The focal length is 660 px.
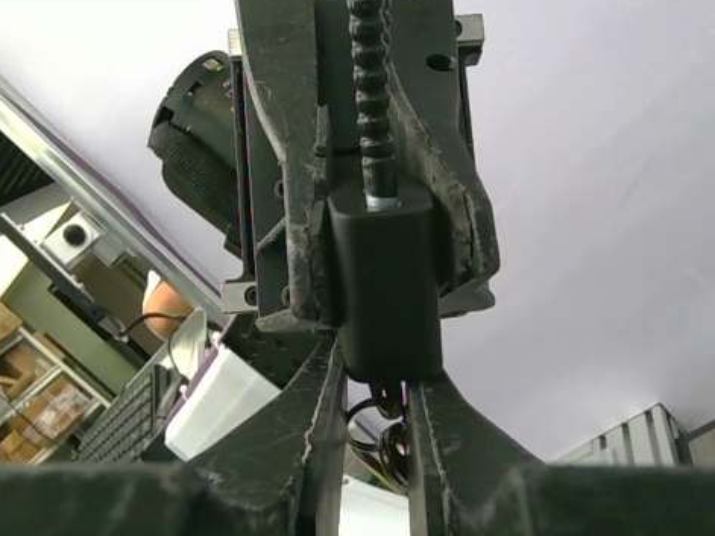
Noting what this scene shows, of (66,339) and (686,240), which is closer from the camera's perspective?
(686,240)

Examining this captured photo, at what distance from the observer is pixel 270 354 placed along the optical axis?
0.345m

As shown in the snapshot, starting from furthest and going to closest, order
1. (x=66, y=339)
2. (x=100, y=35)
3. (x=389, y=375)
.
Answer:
(x=66, y=339) → (x=100, y=35) → (x=389, y=375)

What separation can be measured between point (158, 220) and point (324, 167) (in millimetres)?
663

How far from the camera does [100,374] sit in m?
4.088

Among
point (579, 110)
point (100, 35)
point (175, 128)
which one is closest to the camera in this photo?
point (175, 128)

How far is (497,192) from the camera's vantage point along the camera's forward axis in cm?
63.9

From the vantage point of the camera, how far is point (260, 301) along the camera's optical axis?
179mm

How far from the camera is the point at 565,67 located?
1.881ft

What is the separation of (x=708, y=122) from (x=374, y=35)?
562mm

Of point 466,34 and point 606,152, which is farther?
point 606,152

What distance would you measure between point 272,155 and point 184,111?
11.2cm

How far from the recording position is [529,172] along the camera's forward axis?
622mm

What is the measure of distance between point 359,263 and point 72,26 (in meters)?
0.685

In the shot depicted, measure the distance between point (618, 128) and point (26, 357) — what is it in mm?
3985

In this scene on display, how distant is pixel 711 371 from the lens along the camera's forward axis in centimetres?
65.9

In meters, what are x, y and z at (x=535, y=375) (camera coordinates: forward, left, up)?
(0.716, -0.197, -0.120)

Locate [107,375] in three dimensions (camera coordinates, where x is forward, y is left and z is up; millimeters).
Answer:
(4104, 1540, -666)

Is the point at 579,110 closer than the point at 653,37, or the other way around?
the point at 653,37

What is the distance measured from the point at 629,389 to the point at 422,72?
62.5 centimetres

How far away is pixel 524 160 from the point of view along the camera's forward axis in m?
0.618

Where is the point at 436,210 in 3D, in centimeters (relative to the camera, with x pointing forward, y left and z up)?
(11.2, -1.4, 1.0)

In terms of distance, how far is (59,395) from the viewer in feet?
12.487
